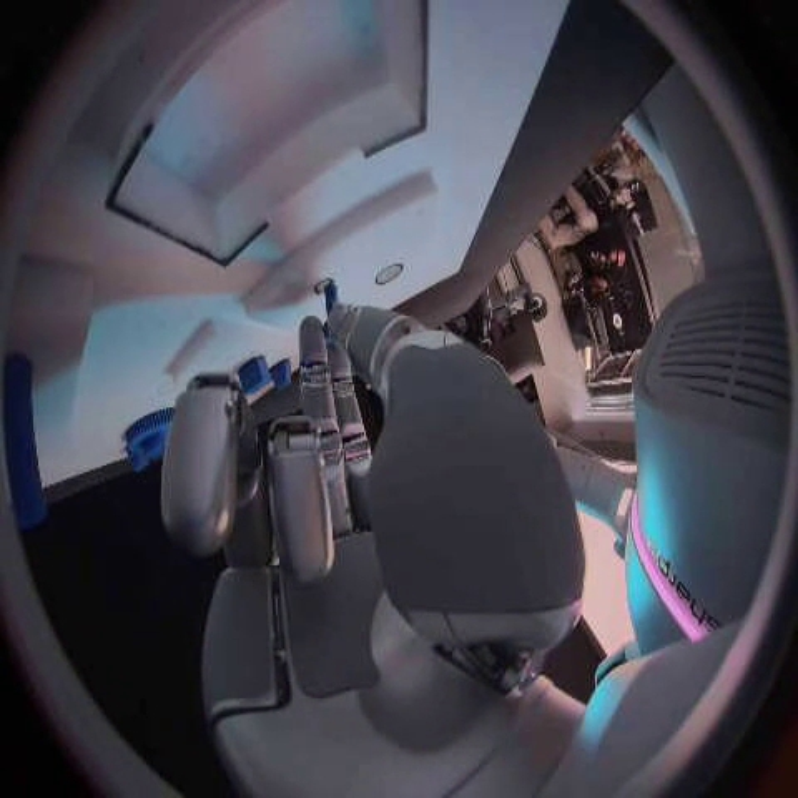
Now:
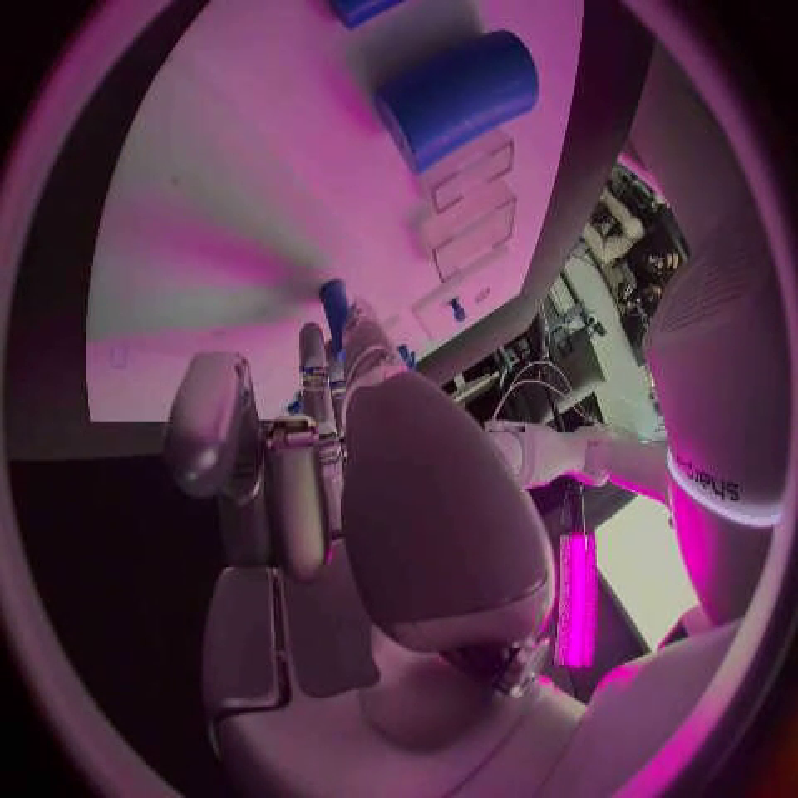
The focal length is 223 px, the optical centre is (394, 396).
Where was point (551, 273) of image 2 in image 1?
[505, 250]
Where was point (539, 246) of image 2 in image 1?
[496, 203]
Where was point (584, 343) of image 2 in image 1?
[526, 324]
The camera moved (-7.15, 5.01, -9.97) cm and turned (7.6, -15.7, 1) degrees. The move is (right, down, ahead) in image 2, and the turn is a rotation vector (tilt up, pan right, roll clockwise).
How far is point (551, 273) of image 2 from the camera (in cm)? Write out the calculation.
Same point in image 1: (505, 250)
Lens distortion: too large to triangulate
Depth by eye ≈ 32.0 cm
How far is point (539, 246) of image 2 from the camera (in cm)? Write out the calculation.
Same point in image 1: (496, 203)
Lens distortion: too large to triangulate
Depth by eye ≈ 22.4 cm
